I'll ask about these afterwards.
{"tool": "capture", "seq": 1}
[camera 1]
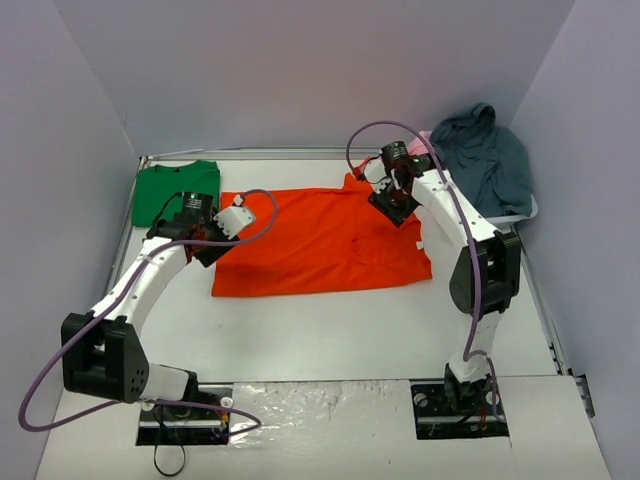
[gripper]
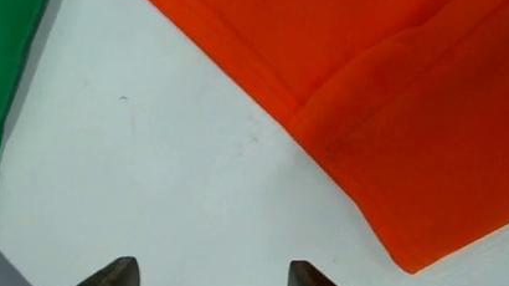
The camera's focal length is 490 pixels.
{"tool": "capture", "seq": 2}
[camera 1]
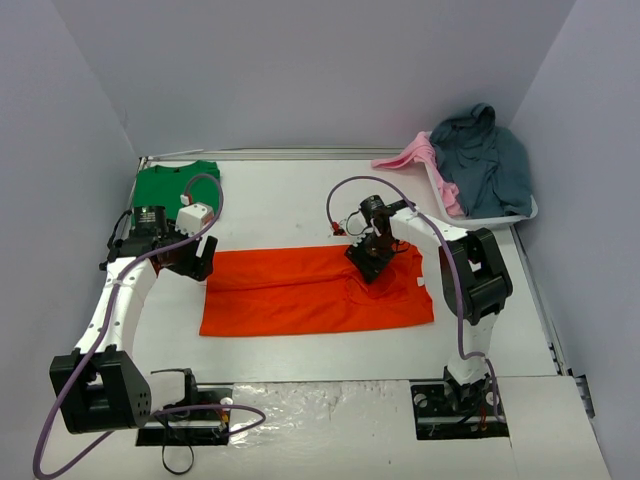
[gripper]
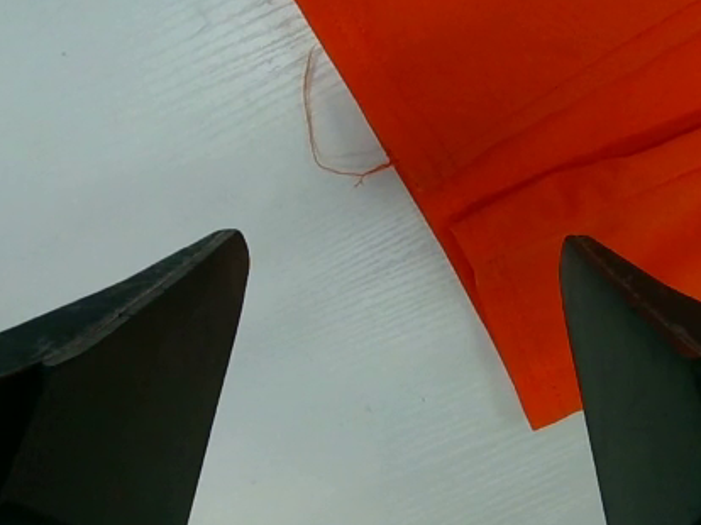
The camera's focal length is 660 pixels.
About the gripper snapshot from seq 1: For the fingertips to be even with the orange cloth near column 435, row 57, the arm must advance 10.0 cm.
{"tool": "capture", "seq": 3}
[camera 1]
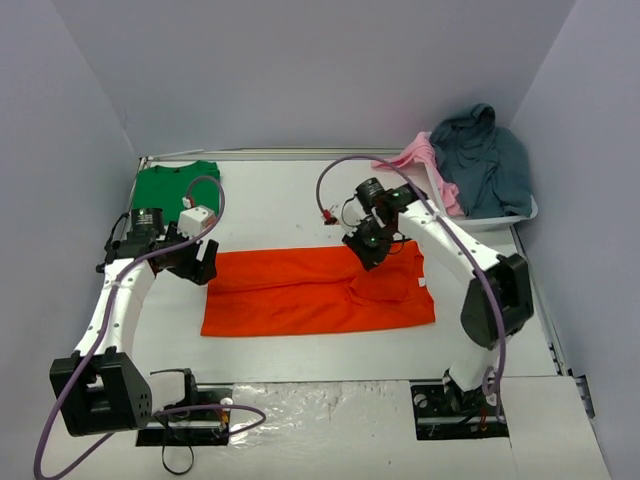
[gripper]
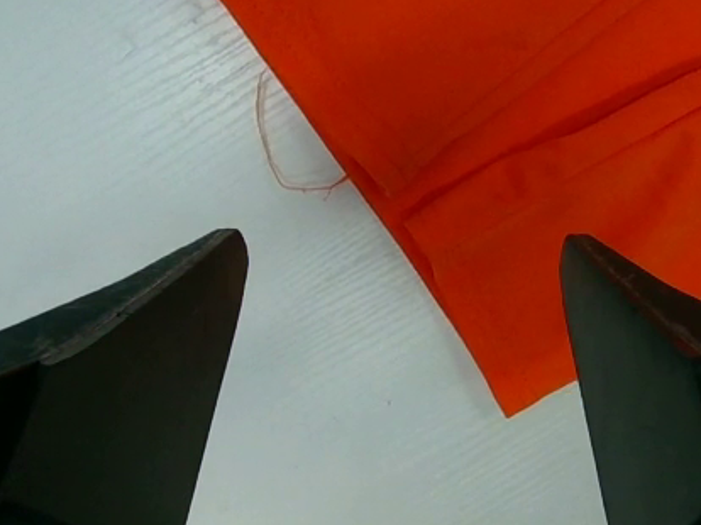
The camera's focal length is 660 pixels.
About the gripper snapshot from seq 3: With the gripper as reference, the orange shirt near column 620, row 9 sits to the right.
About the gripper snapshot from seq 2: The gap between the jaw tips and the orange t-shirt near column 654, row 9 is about 15.8 cm.
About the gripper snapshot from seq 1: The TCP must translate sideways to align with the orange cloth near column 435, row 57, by 9.2 cm to the right.
